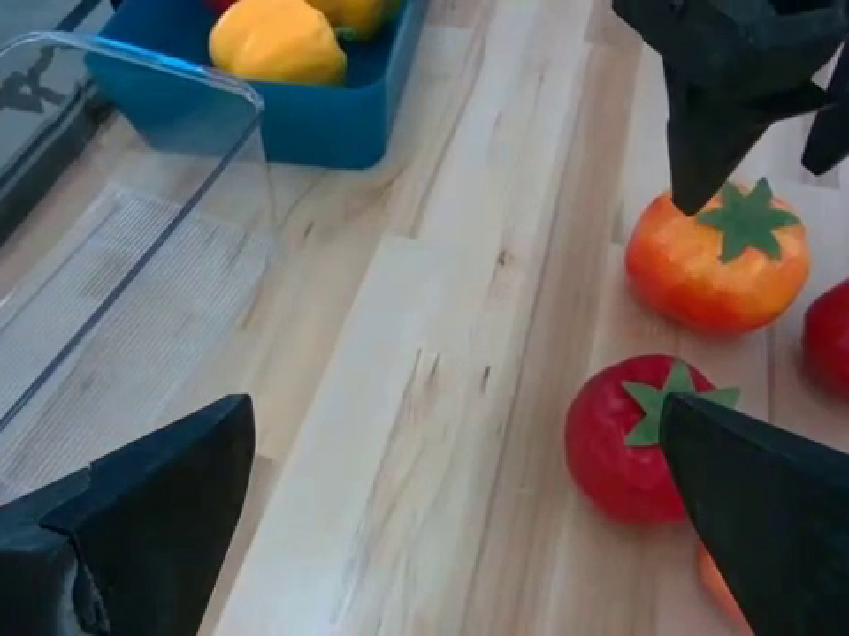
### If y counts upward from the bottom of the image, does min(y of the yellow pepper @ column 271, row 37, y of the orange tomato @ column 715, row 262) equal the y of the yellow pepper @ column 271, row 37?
No

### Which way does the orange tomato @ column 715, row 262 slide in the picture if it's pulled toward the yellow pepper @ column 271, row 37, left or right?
Left

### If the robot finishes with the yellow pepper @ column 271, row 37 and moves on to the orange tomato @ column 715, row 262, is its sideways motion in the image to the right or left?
Right

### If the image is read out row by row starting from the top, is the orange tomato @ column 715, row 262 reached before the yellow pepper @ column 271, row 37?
No

